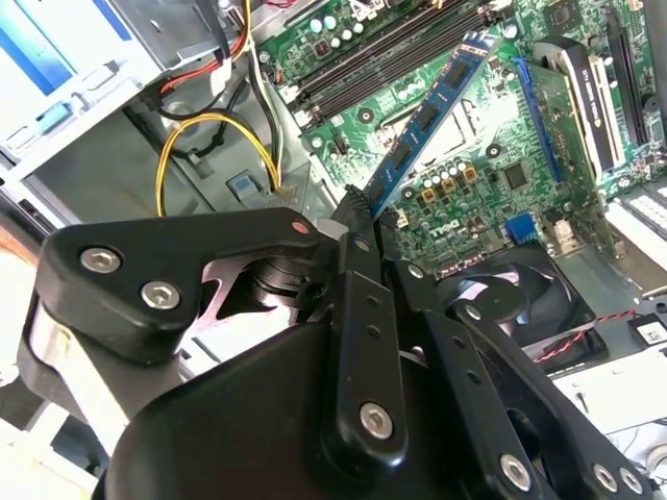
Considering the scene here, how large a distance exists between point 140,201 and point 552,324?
0.277 m

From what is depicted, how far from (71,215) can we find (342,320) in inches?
7.28

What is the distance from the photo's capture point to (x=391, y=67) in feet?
0.953

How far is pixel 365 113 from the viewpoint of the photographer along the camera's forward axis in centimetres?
31.3

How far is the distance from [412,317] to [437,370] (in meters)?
0.019

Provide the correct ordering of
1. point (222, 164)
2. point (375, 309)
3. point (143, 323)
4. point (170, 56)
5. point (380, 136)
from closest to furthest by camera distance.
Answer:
point (143, 323) < point (375, 309) < point (170, 56) < point (380, 136) < point (222, 164)

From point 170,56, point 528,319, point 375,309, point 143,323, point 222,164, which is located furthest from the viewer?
point 222,164

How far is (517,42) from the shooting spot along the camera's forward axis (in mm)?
284

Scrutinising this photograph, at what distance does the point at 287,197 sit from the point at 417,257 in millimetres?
142

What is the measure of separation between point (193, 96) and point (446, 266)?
0.260 m

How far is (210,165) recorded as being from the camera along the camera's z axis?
1.141ft

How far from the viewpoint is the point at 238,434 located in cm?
6.0

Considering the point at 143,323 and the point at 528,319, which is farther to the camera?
the point at 528,319

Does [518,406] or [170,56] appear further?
[170,56]

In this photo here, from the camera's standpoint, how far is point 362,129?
320 mm

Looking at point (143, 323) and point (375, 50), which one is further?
point (375, 50)

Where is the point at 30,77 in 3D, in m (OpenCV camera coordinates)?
(-0.116, -0.066, 0.158)

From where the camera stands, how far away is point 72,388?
76mm

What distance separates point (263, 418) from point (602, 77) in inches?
12.87

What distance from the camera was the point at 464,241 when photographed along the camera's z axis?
37.0cm

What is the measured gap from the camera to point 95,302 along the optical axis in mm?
69

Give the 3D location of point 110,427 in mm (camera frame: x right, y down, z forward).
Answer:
(-36, 29, 66)

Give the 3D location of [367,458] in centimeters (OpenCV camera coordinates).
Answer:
(0.5, 3.1, 6.1)
